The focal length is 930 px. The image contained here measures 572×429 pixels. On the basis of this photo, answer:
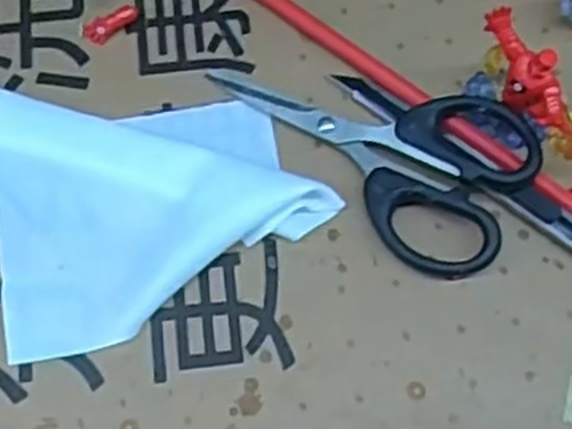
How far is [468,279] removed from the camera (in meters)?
0.34

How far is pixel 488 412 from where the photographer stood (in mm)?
320

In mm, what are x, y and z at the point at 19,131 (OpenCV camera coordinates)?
(-102, -32, 354)

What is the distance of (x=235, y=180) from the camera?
34.4 cm

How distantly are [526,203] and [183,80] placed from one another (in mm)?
142

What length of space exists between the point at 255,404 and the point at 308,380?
2.0 centimetres

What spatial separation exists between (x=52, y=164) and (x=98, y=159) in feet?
0.06

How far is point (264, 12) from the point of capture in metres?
0.39

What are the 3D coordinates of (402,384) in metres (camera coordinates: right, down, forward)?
(0.040, 0.059, 0.324)

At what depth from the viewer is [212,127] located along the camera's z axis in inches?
14.26

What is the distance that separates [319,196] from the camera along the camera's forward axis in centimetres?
34.5

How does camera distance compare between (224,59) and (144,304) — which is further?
(224,59)

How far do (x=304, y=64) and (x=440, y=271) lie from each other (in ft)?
0.34

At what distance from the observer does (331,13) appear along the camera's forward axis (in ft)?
1.26

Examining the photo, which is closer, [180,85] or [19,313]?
[19,313]

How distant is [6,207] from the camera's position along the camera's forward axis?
347mm

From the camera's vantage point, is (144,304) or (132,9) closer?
(144,304)

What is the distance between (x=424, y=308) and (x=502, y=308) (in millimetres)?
28

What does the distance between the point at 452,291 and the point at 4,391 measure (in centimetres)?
16.2

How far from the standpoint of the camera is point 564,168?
36.0 cm

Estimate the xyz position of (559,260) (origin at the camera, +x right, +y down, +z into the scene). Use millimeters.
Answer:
(100, 17, 343)
